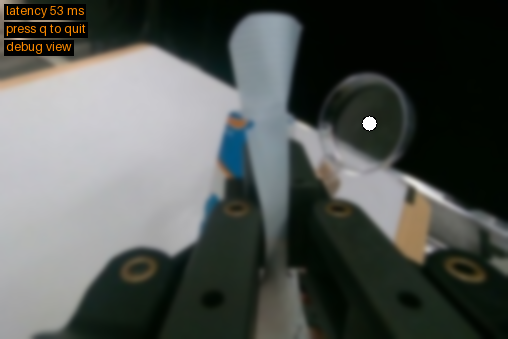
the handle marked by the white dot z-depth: 25 cm
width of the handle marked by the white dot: 8 cm
